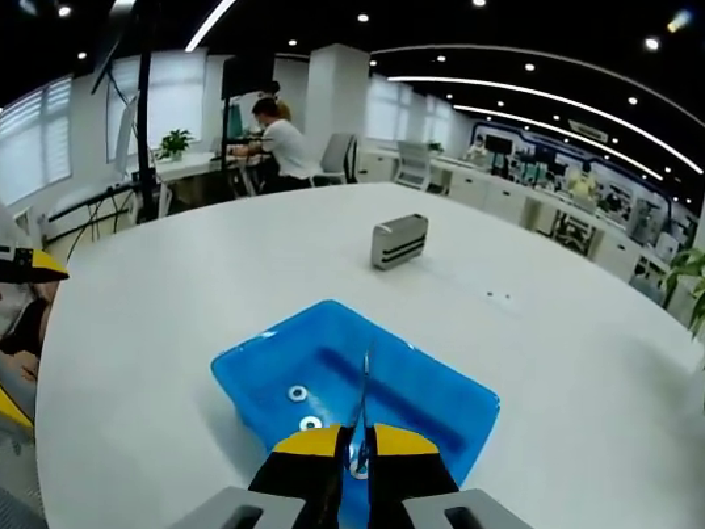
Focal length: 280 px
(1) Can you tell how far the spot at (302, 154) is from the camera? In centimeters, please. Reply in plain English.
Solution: The distance from the camera to the spot at (302, 154) is 210.0 cm.
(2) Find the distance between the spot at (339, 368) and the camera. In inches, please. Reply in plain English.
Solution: Looking through the camera, the spot at (339, 368) is about 9.3 in away.
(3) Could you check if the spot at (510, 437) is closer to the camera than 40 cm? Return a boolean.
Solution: True
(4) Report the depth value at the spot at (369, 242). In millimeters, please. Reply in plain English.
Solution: The estimated depth of the spot at (369, 242) from the camera is 518 mm.
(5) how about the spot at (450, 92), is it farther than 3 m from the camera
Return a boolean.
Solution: True
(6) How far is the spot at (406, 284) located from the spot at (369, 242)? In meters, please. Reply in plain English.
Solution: Measured point to point, the spot at (406, 284) and the spot at (369, 242) are 0.151 m apart.
